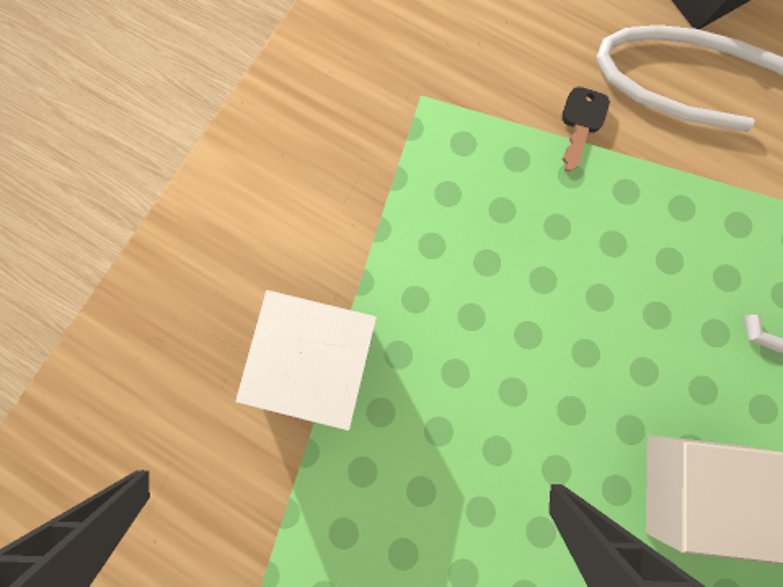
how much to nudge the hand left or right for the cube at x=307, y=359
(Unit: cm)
Left 1.6 cm
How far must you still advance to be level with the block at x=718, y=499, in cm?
Roughly 6.1 cm
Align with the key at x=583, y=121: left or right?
Right
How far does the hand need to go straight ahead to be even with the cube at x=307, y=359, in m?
Roughly 0.058 m
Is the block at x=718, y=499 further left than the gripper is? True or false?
False
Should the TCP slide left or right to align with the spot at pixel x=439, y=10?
Right
